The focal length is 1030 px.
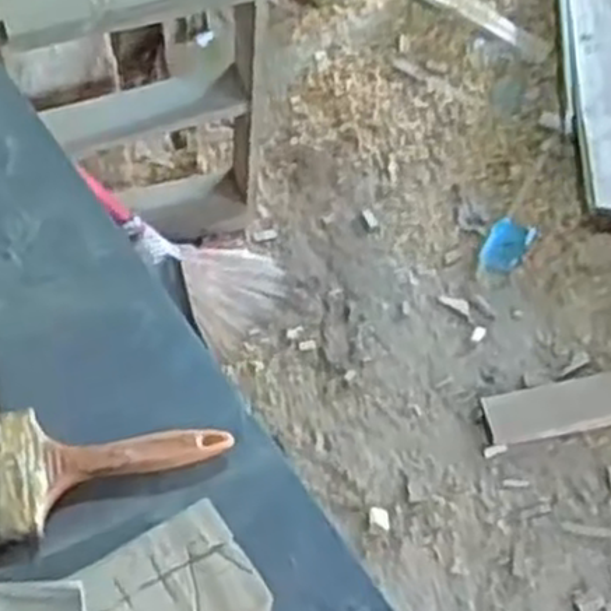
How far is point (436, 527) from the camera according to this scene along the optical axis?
1448 mm

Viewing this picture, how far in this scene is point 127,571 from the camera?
55.7 centimetres

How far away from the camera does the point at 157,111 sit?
1.55 meters

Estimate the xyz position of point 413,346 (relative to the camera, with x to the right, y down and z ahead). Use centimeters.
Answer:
(16.7, 6.5, 163.8)

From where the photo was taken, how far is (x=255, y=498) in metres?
0.62

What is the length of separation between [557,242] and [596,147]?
0.18 metres

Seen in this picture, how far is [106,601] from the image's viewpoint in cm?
54.6

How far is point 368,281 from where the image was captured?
171.0 cm

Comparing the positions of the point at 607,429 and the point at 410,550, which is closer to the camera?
the point at 410,550

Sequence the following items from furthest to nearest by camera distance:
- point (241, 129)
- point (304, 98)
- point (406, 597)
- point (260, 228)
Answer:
1. point (304, 98)
2. point (260, 228)
3. point (241, 129)
4. point (406, 597)

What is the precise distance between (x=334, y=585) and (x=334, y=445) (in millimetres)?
917

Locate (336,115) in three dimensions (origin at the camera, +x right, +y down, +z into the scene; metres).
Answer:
(0.054, -0.346, 1.919)

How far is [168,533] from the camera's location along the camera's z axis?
57.1cm

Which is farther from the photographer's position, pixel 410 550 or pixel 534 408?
pixel 534 408

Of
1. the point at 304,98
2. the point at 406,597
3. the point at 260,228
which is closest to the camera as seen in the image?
the point at 406,597

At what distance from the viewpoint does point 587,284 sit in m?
1.74

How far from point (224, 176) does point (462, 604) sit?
789mm

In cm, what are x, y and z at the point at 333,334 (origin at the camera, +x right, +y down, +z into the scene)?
(4.3, 4.7, 163.6)

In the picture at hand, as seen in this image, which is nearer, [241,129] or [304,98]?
[241,129]

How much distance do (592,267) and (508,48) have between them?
0.49 metres

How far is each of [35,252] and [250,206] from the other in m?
0.98

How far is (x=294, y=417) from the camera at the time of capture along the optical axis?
153.1cm

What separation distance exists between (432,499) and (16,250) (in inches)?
35.44
